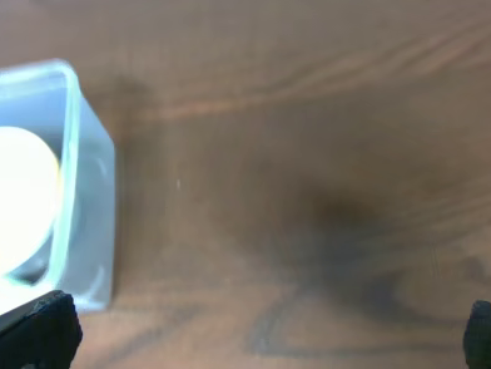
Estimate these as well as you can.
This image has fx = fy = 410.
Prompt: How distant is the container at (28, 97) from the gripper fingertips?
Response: The Euclidean distance from the gripper fingertips to the container at (28, 97) is 0.316 metres.

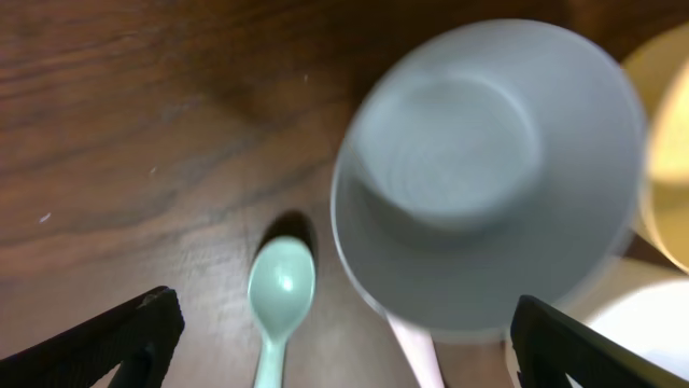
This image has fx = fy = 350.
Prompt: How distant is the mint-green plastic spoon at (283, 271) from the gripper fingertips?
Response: The Euclidean distance from the gripper fingertips to the mint-green plastic spoon at (283, 271) is 0.075 metres.

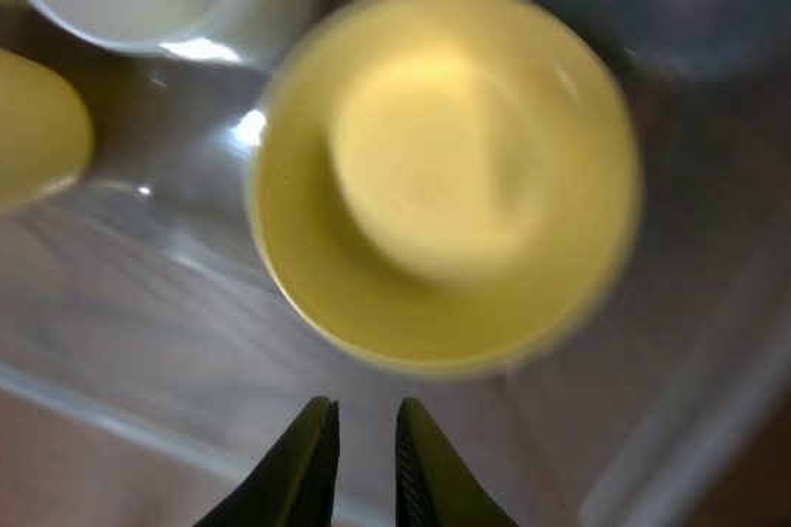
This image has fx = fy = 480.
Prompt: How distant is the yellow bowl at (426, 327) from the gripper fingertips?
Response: The Euclidean distance from the gripper fingertips to the yellow bowl at (426, 327) is 0.092 metres.

